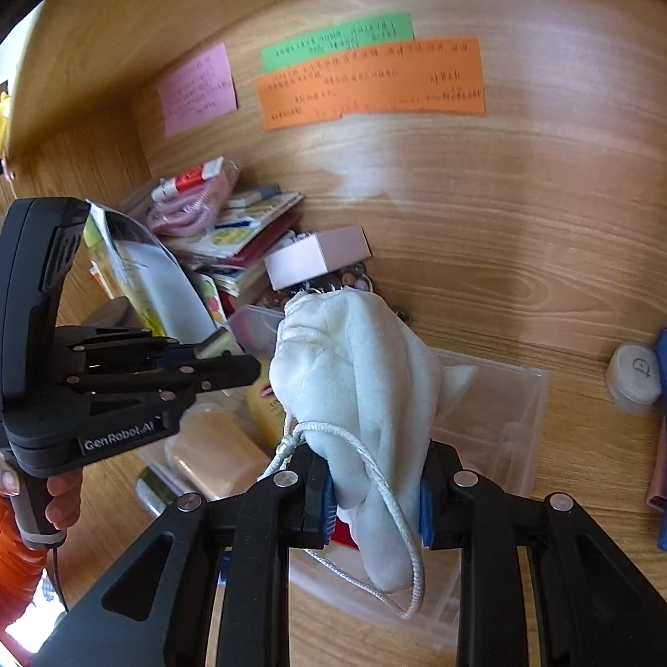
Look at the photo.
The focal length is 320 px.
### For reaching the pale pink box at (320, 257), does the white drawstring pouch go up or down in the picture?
up

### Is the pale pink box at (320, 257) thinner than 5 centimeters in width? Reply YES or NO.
YES

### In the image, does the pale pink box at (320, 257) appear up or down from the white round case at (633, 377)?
up

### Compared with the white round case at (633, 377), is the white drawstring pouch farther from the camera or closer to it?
closer

